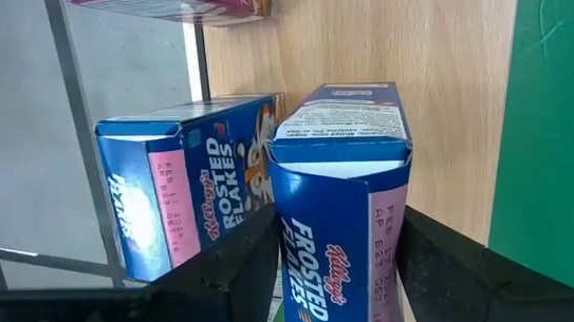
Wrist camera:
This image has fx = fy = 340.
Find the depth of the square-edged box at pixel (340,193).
8.3 cm
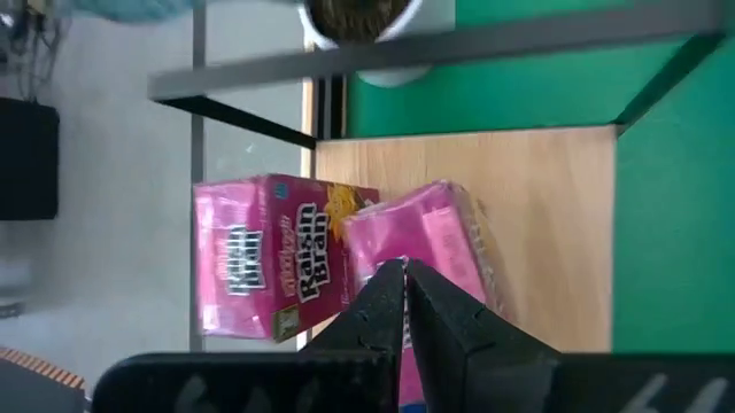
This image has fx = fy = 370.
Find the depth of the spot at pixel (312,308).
18.1 cm
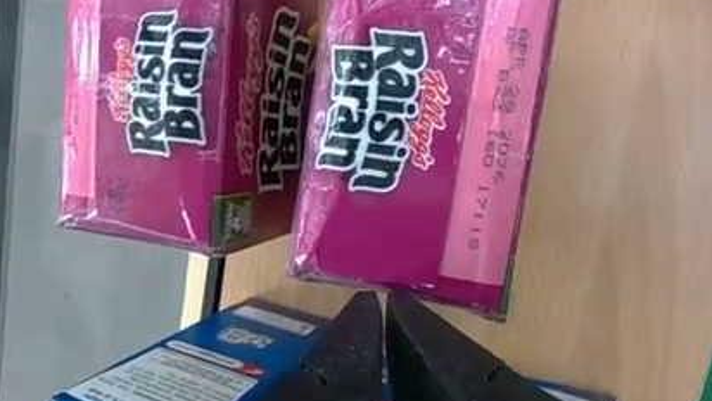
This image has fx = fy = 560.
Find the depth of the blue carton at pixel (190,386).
15.6 cm
